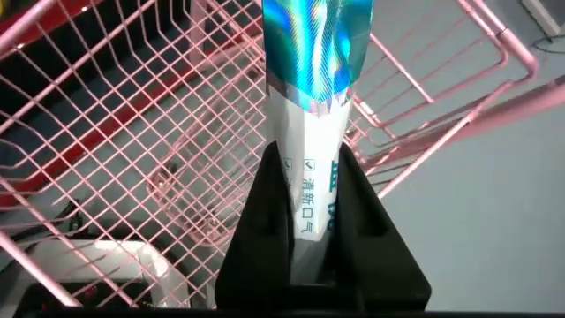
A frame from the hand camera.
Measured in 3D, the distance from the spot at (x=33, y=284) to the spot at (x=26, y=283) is 1.4 centimeters.
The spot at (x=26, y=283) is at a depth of 68.2 centimeters.
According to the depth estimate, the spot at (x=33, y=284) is 68.9 centimeters from the camera.
